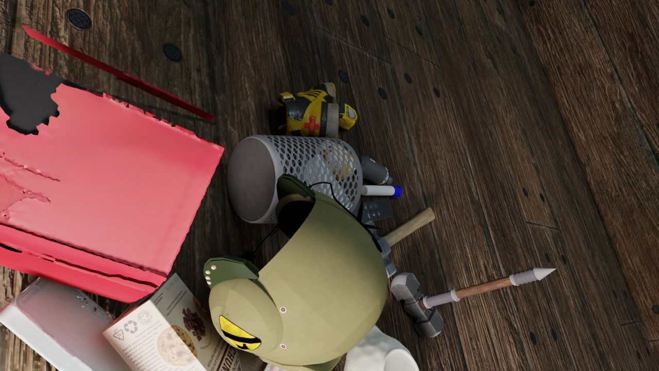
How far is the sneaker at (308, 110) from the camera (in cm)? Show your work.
Edges: (279, 110), (339, 110)
Physical span across the line of sight ≈ 12.3 cm
Span in the image = 339 - 279 = 60 px
Focal length ≈ 470 px
Depth = focal length × physical span / span in the image = 470 × 12.3 / 60 = 96.3 cm
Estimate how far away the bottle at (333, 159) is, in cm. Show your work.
Edges: (338, 139), (338, 181)
Physical span across the line of sight ≈ 8.8 cm
Span in the image = 181 - 139 = 42 px
Depth = focal length × physical span / span in the image = 470 × 8.8 / 42 = 98.5 cm
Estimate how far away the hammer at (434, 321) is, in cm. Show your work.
Edges: (393, 278), (553, 271)
Physical span across the line of sight ≈ 31.0 cm
Span in the image = √((553 - 393)² + (278 - 271)²) = 160 px
Depth = focal length × physical span / span in the image = 470 × 31.0 / 160 = 91.1 cm
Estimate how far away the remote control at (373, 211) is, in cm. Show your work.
Edges: (358, 217), (391, 207)
Physical span across the line of sight ≈ 7.7 cm
Span in the image = √((391 - 358)² + (217 - 207)²) = 34 px
Depth = focal length × physical span / span in the image = 470 × 7.7 / 34 = 106.4 cm
